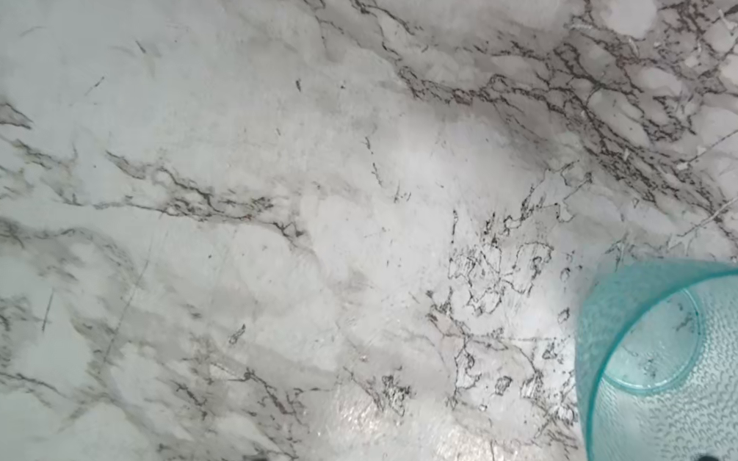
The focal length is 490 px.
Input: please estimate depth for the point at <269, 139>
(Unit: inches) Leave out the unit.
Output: 9.5
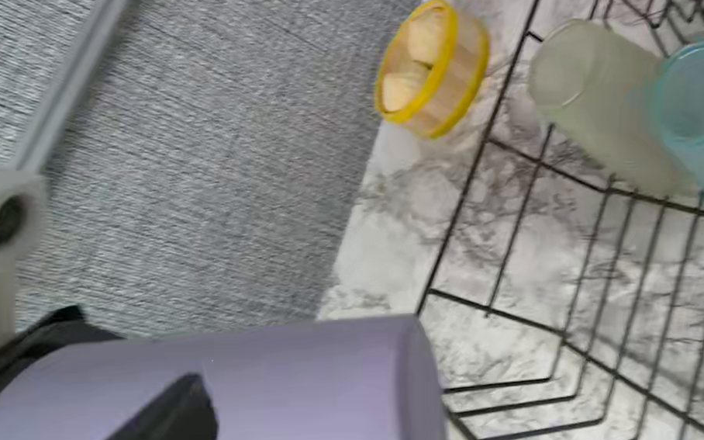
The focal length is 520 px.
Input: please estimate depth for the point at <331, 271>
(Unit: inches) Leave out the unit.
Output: 34.8
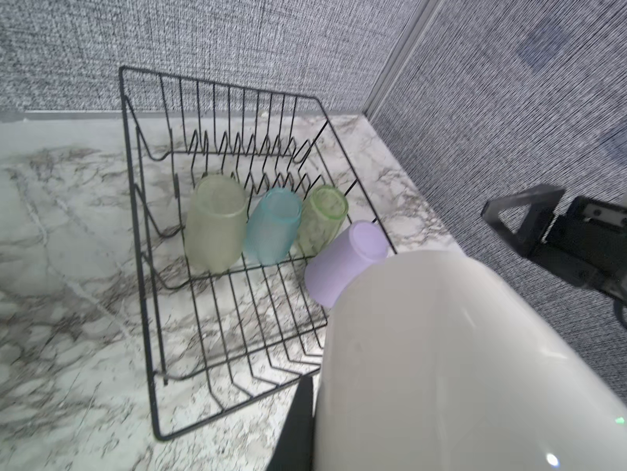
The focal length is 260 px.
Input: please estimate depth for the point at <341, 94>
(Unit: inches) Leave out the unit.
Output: 30.5
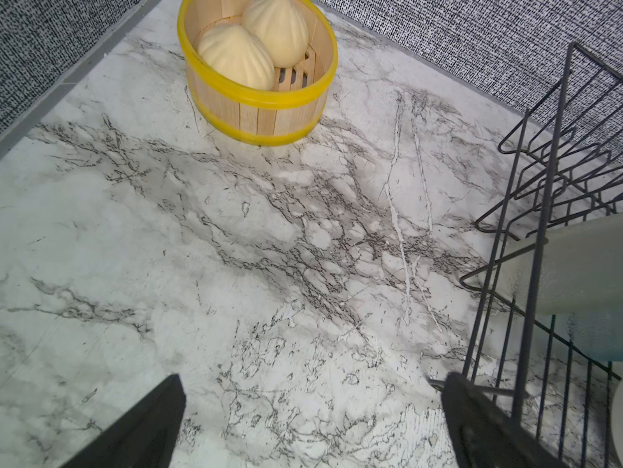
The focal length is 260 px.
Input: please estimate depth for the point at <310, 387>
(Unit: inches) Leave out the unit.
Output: 9.0
